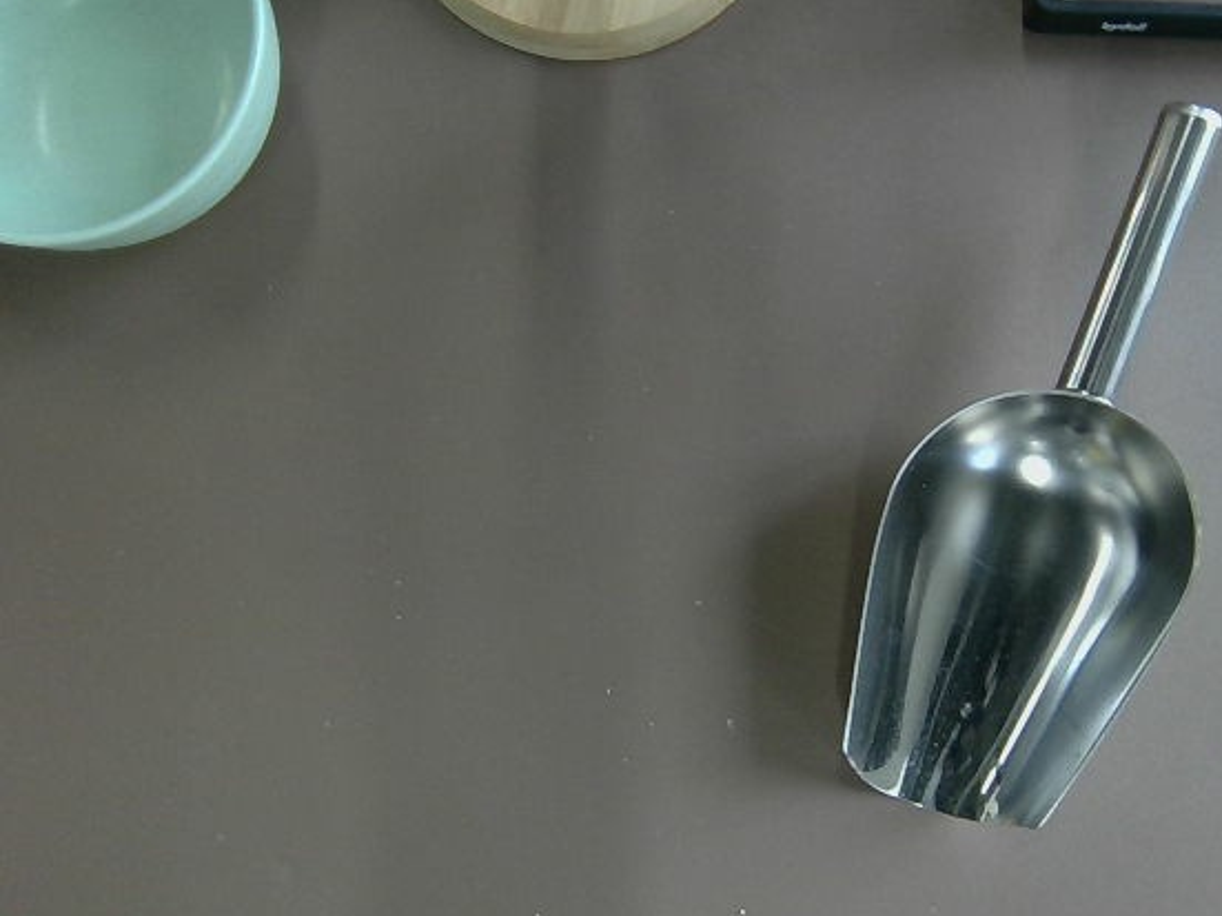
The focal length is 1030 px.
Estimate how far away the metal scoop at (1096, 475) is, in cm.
32.3
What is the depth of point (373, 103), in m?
0.376
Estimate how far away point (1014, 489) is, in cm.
34.2
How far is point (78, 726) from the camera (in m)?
0.360
